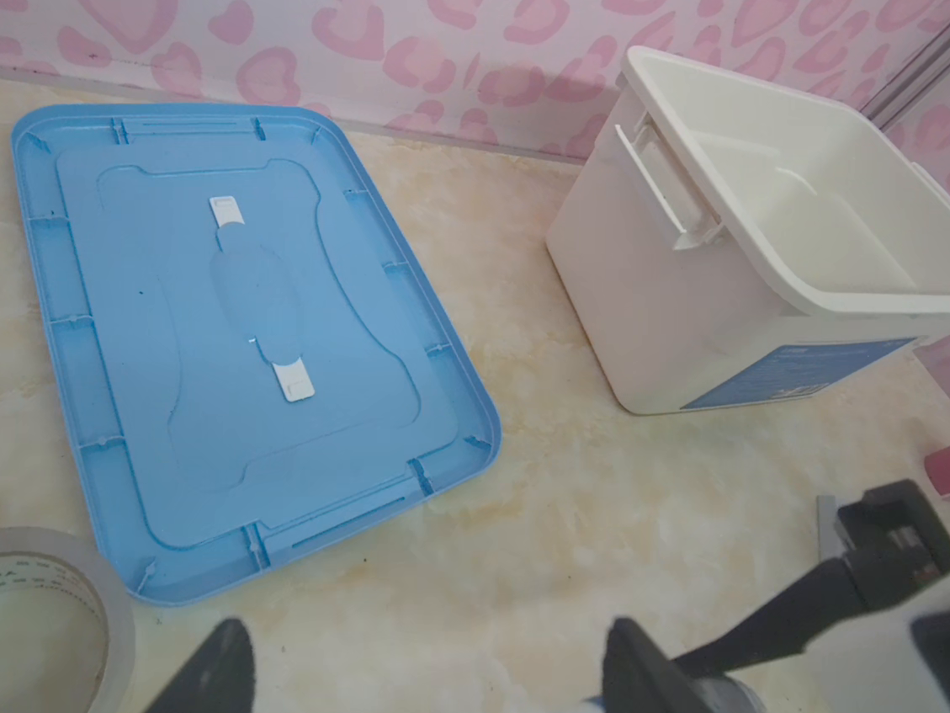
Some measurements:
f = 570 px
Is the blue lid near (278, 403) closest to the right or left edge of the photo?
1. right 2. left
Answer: 2
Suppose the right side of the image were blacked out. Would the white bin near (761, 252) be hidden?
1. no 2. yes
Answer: 2
